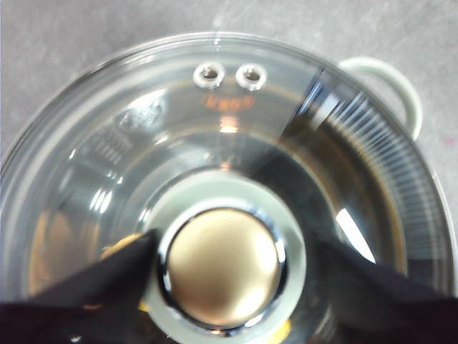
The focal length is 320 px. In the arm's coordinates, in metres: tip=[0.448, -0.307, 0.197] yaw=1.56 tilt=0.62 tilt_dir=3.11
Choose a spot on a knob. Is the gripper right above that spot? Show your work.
Knob: at (222, 268)
Spot straight below the gripper: (234, 238)
Error right in the image: about -0.004 m
Error up in the image: about -0.011 m
Image right, in the arm's axes = (cos(yaw), sin(yaw)) = (cos(1.56), sin(1.56)) = (0.011, 1.000)
Image up, in the arm's axes = (-sin(yaw), cos(yaw)) = (-1.000, 0.011)
Move = error right * image right + error up * image up = -0.004 * (0.011, 1.000) + (-0.011) * (-1.000, 0.011) = (0.011, -0.004) m
New position = tip + move = (0.448, -0.307) + (0.011, -0.004) = (0.459, -0.311) m
Length of the move = sqrt(0.011^2 + (-0.004)^2) = 0.012 m
Lined up (within 0.02 m)? 0.012 < 0.02, so yes
